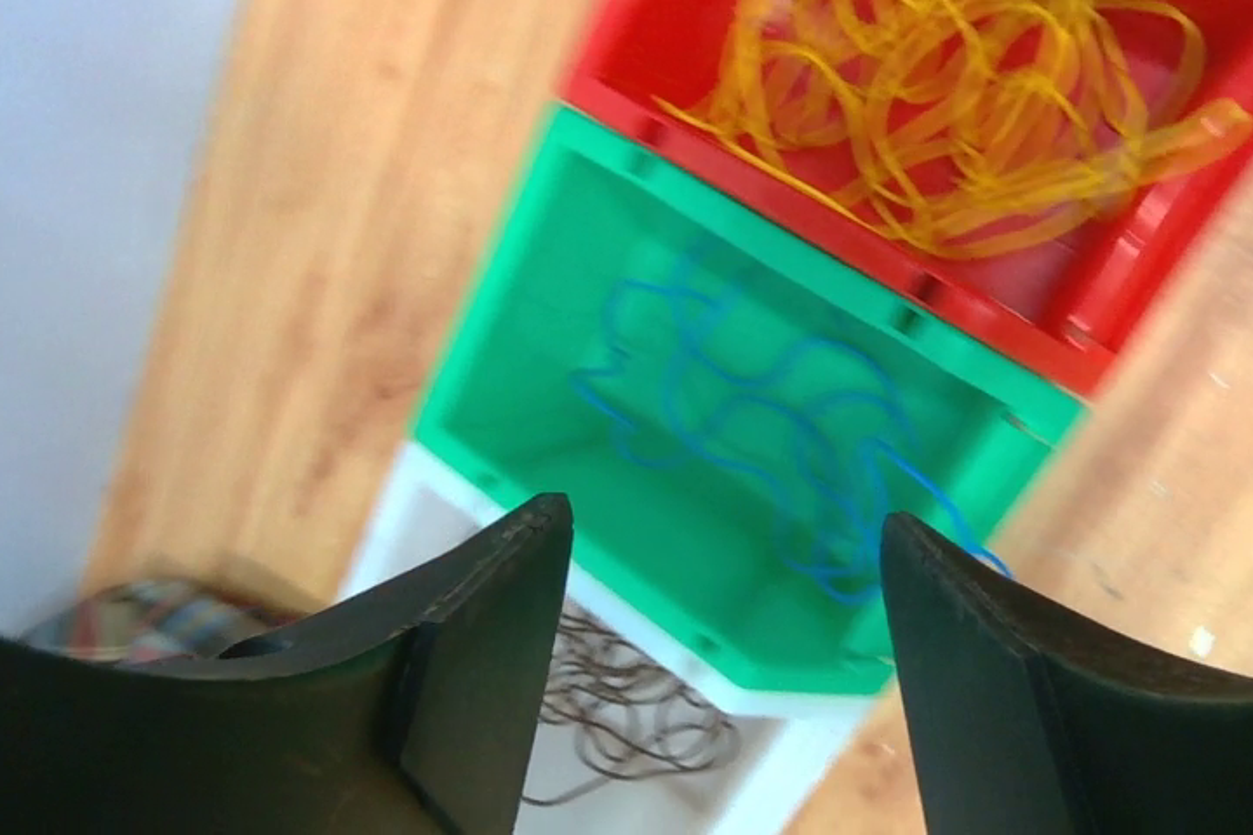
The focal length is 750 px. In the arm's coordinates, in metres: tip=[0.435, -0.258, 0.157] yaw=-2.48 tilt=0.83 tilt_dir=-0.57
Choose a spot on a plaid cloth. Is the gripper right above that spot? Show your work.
Plaid cloth: at (152, 618)
Where the gripper would land: (857, 441)
Error right in the image ≈ -0.338 m
Error up in the image ≈ -0.103 m
Image right, in the arm's axes = (cos(yaw), sin(yaw)) = (cos(-2.48), sin(-2.48)) = (-0.789, -0.614)
Image up, in the arm's axes = (-sin(yaw), cos(yaw)) = (0.614, -0.789)
Move = error right * image right + error up * image up = -0.338 * (-0.789, -0.614) + (-0.103) * (0.614, -0.789) = (0.203, 0.289) m
Goal = tip + move = (0.435, -0.258) + (0.203, 0.289) = (0.638, 0.031) m
Distance to move = sqrt(0.203^2 + 0.289^2) = 0.353 m
Lined up (within 0.02 m)? 0.353 >= 0.02, so no
